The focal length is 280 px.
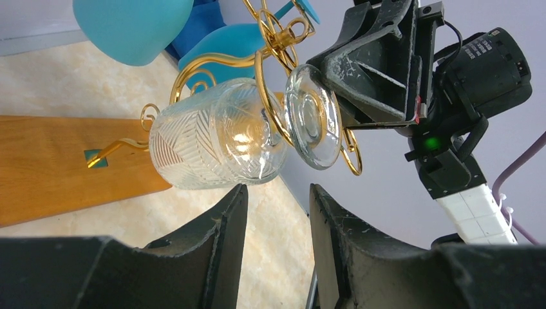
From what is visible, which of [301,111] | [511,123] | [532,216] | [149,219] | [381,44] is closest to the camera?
[301,111]

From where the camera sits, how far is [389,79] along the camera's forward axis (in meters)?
0.19

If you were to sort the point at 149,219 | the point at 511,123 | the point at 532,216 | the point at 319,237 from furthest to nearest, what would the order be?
1. the point at 532,216
2. the point at 511,123
3. the point at 149,219
4. the point at 319,237

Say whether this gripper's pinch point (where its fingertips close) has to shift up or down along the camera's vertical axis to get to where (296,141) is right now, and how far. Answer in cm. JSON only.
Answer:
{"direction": "up", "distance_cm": 2.6}

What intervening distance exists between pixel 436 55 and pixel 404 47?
8.9 cm

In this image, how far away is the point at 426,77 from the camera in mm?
203

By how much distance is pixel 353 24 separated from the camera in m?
0.22

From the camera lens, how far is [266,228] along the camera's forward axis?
25.75 inches

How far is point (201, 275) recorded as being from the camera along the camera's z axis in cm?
6.2

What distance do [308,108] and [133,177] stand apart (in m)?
0.35

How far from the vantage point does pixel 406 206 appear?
32.18 inches

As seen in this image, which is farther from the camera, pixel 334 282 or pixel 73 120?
pixel 73 120

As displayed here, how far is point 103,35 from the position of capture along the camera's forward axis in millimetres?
222

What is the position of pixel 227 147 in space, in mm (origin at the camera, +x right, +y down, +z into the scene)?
(-26, -4, 145)

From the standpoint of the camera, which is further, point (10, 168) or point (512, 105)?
point (10, 168)

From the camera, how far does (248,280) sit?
0.55 metres

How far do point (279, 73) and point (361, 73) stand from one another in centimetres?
58.1

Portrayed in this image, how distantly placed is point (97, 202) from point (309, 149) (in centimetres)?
33.2

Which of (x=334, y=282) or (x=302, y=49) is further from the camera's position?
(x=302, y=49)

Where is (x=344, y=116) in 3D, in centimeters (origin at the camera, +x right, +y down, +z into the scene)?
(5.0, -2.8, 20.7)

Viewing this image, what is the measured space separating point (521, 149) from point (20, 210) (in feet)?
2.96

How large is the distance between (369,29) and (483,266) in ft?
0.71

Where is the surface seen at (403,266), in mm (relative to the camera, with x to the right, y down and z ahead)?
(19, 17, 42)

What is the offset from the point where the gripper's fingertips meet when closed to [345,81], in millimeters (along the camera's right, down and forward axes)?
(41, -63, 17)

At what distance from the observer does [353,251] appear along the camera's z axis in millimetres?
66

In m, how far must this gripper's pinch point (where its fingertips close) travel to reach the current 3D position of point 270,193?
0.58

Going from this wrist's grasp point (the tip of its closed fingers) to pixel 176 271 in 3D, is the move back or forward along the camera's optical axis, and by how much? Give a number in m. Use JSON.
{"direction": "back", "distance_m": 0.102}
